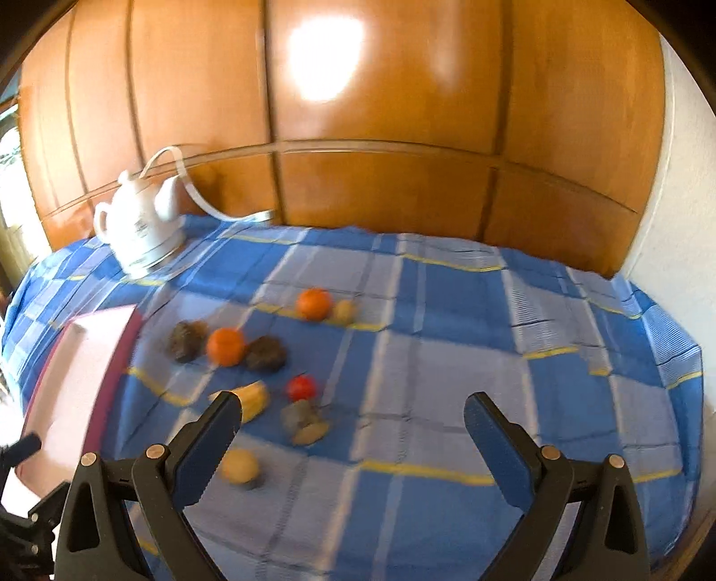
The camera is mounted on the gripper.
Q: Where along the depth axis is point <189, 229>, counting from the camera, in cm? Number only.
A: 52.9
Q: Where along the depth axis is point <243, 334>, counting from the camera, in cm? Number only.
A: 31.2
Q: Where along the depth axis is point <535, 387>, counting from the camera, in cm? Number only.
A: 24.8
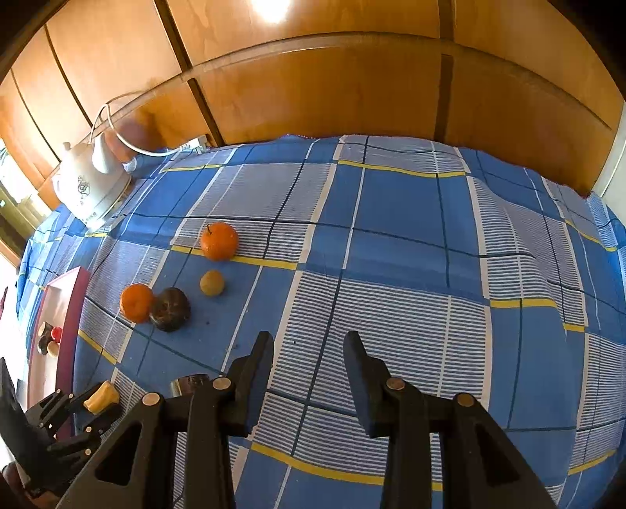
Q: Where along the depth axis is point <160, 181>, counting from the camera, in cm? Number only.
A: 35.0
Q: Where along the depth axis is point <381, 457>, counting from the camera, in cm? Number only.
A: 12.6
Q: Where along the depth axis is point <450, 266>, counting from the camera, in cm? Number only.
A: 19.1
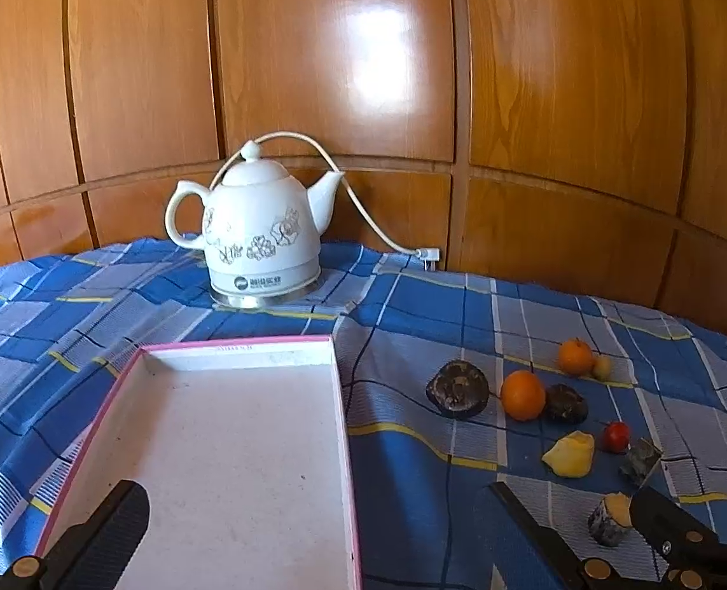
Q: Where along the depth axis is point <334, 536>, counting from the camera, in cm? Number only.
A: 19.7
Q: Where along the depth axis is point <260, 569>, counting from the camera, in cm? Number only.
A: 17.3
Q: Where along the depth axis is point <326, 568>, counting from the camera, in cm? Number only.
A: 17.7
